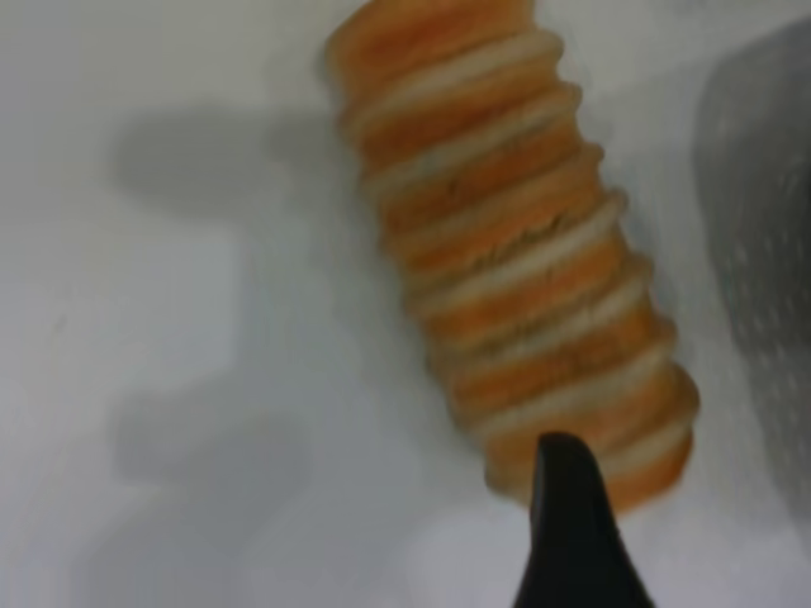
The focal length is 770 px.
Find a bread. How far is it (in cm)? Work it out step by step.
Pixel: (525, 281)
Opposite edges: (404, 292), (626, 205)
Apparent size = sqrt((626 - 404)^2 + (292 - 205)^2) = 238 px
Real size ≈ 6.5 cm
Depth = focal length * real size / apparent size = 770 * 6.5 / 238 = 21.0 cm
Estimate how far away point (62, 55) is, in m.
0.214
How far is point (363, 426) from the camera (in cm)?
23.8
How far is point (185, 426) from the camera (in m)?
0.230
